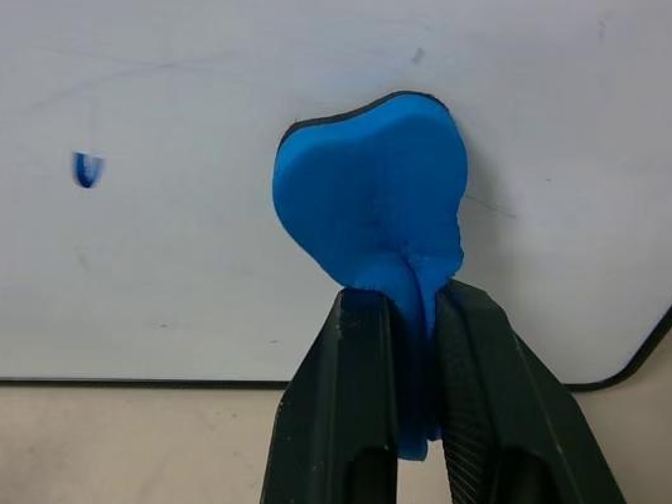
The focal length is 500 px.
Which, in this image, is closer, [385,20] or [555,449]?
[555,449]

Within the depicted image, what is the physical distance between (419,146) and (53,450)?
0.149 m

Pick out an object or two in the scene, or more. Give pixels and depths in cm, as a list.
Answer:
- small blue U-shaped marker fleck (88, 169): 10.4 cm

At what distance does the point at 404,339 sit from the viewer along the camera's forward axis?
87 mm

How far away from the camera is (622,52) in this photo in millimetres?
84

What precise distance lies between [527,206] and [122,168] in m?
0.085

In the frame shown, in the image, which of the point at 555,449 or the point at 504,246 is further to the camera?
the point at 504,246

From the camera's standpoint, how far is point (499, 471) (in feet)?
0.200

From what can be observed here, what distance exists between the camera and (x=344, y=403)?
0.064m

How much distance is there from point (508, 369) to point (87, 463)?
141 mm

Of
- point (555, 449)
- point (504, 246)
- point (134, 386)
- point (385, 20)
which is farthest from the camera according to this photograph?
point (134, 386)

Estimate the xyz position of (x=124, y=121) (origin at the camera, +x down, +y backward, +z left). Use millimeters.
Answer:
(-25, -97, 41)

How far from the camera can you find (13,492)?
6.04 inches

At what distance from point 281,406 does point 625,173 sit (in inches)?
3.18

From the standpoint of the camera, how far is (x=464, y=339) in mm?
73

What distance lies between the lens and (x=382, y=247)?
0.288 ft

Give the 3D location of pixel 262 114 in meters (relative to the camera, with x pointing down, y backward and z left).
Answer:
(-0.027, -0.095, 0.014)

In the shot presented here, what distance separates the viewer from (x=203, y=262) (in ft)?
0.387
